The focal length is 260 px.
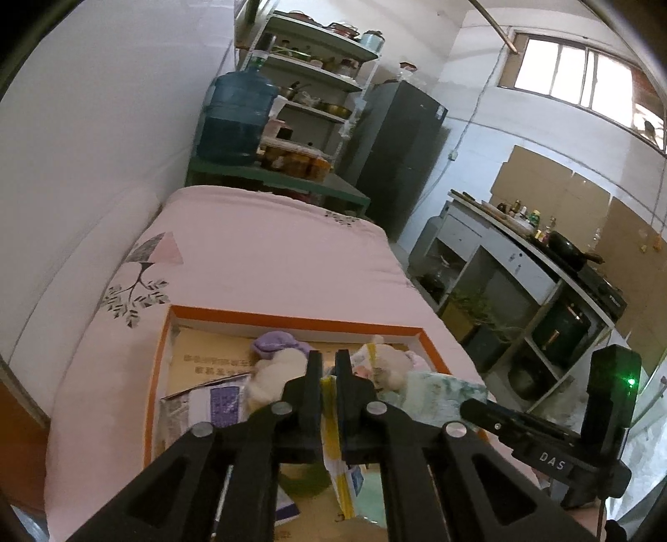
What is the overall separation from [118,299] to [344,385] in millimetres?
268

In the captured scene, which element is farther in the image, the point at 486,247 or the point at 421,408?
the point at 486,247

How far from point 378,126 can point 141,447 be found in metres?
2.25

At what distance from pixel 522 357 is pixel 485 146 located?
1684mm

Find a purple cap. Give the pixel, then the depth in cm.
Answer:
[275, 342], 22.4 cm

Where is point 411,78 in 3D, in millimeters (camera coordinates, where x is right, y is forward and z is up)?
(775, 1729, 2038)

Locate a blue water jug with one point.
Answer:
[238, 119]

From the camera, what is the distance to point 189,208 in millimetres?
438

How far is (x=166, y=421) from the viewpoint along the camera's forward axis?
0.14m

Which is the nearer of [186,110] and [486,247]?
[186,110]

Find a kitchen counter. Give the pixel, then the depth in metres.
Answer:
(530, 254), 0.949 metres

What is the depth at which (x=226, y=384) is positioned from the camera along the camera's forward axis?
158 mm

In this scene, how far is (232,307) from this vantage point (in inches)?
10.92

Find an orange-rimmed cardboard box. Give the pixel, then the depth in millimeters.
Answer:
[267, 319], 241 millimeters

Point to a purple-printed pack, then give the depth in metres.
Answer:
(223, 402), 0.144 metres

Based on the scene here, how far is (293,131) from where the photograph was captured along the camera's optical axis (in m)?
1.90

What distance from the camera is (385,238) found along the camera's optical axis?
684mm

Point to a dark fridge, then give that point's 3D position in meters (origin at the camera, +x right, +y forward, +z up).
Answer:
(396, 154), at (0.572, 1.951, 1.185)

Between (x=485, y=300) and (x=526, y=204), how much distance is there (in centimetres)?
77.2

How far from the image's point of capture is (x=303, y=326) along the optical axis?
0.849ft

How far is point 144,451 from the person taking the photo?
10.1cm

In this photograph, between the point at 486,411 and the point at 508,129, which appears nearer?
the point at 486,411

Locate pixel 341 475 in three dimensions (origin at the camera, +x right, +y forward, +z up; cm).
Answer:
(0.5, 9.8, -8.6)
